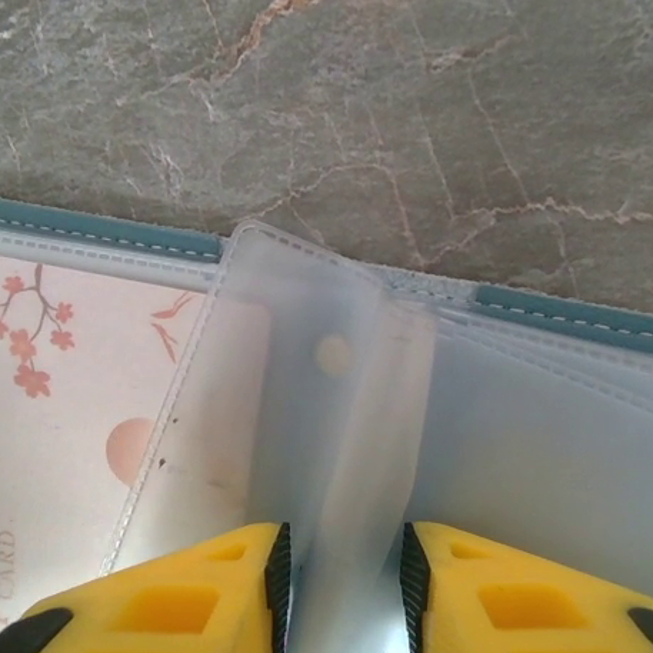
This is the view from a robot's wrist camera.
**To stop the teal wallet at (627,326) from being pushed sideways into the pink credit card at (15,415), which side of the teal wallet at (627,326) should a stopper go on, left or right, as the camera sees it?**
left

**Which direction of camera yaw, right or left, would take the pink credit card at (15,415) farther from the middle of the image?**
right

